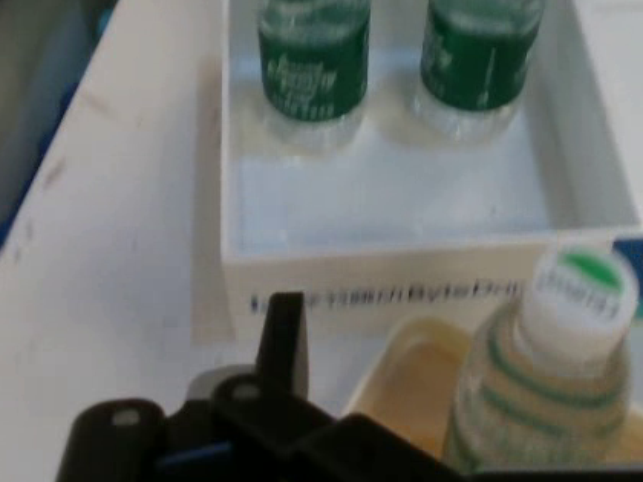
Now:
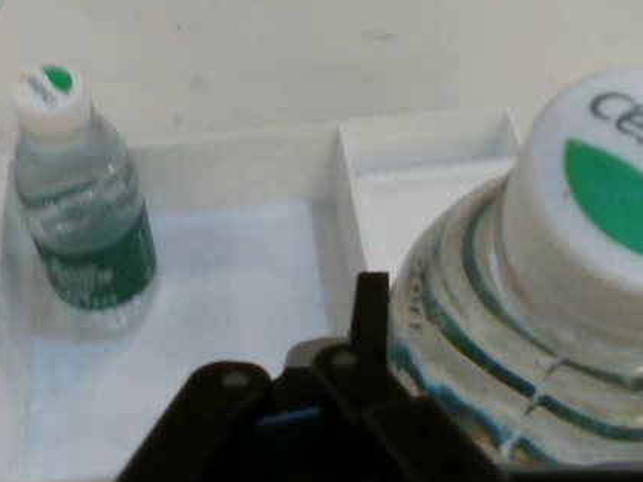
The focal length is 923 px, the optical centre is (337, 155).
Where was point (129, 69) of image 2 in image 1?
out of view
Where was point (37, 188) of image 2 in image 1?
out of view
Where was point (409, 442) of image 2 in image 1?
on the gripper
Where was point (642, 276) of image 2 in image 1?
out of view
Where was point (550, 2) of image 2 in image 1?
out of view
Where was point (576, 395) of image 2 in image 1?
out of view
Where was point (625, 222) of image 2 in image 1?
out of view
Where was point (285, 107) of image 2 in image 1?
out of view
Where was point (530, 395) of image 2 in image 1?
out of view
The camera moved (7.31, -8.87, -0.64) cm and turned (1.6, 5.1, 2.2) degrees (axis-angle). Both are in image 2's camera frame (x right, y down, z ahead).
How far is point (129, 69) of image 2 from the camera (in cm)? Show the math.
In image 1: out of view, so can't triangulate
Depth: about 67.8 cm
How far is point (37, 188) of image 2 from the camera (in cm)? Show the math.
In image 1: out of view, so can't triangulate
Depth: about 43.5 cm
